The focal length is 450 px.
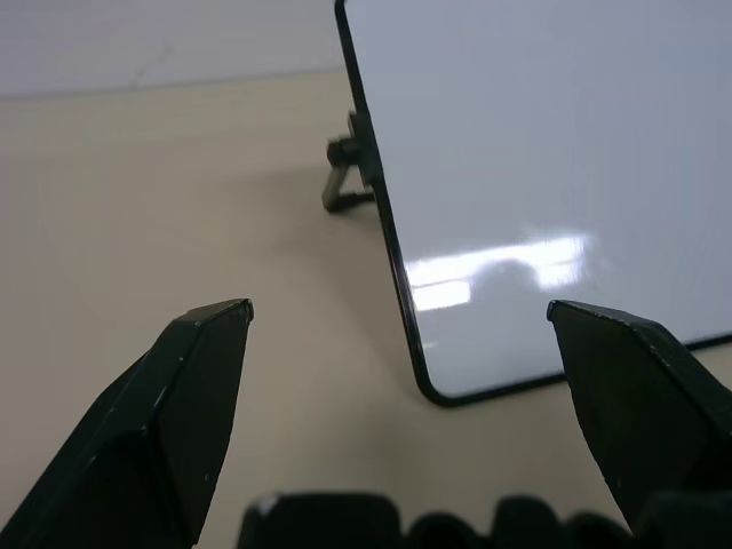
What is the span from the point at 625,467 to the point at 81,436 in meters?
0.084

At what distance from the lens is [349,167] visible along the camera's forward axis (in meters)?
0.197

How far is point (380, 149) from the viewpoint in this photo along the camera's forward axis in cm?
18.5

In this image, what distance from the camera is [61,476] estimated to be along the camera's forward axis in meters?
0.055

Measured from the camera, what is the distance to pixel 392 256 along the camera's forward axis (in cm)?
17.7

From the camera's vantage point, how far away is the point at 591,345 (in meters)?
0.087

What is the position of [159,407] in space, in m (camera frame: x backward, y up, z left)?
(-0.061, -0.018, 0.028)

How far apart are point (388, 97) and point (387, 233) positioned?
0.196 ft

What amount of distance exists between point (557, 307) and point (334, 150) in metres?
0.117

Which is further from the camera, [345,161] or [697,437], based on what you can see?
[345,161]

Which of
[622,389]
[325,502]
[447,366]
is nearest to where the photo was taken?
[325,502]

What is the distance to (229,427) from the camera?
8.6 centimetres

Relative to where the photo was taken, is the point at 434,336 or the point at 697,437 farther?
the point at 434,336

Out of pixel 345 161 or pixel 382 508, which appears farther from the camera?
pixel 345 161

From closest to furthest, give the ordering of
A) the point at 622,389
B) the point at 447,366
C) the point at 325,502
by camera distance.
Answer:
the point at 325,502
the point at 622,389
the point at 447,366

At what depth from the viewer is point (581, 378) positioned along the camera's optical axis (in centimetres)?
9.1

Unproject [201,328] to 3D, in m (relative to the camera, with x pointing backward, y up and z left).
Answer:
(-0.076, -0.009, 0.028)

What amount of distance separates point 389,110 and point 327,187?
0.170 feet

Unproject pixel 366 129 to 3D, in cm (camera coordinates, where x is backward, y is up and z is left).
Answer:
(-18.4, 6.1, 0.0)

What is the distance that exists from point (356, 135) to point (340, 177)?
0.033 metres

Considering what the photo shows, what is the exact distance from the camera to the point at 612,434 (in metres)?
0.079

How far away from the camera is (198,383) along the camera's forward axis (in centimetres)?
7.2

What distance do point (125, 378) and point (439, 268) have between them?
0.422 ft
